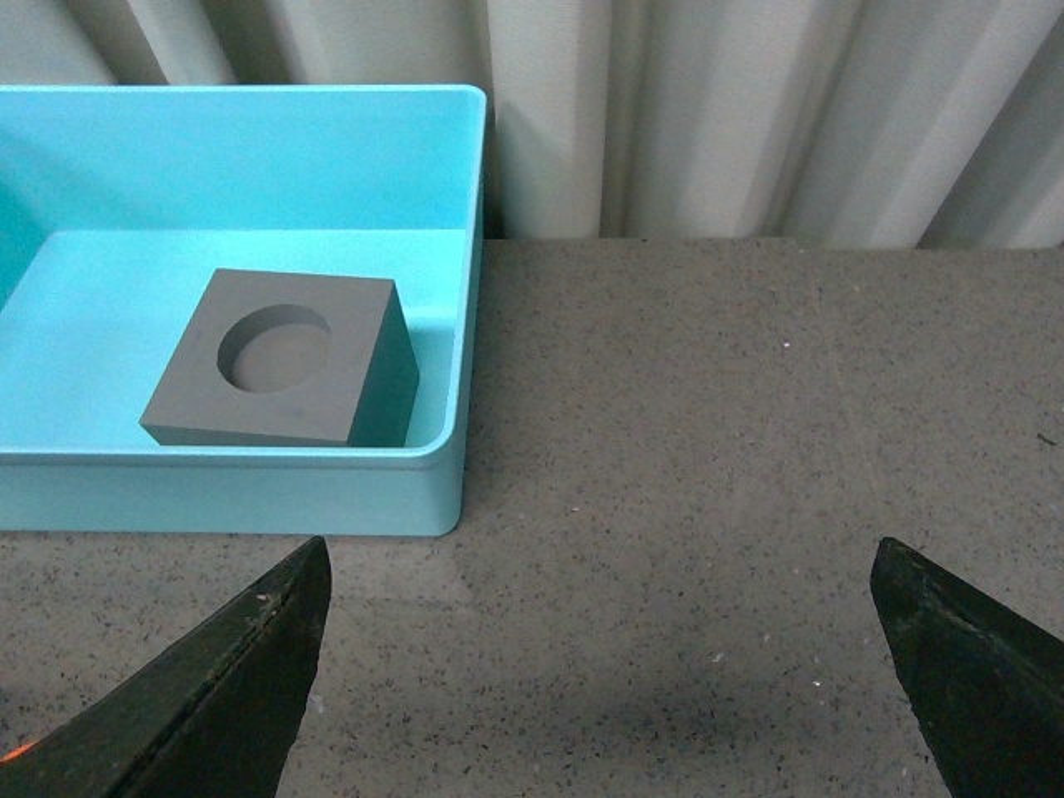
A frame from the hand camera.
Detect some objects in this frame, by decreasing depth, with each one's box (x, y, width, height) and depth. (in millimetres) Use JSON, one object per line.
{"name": "light blue plastic bin", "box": [0, 86, 485, 449], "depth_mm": 436}
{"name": "dark gray block", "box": [140, 269, 279, 178], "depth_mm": 302}

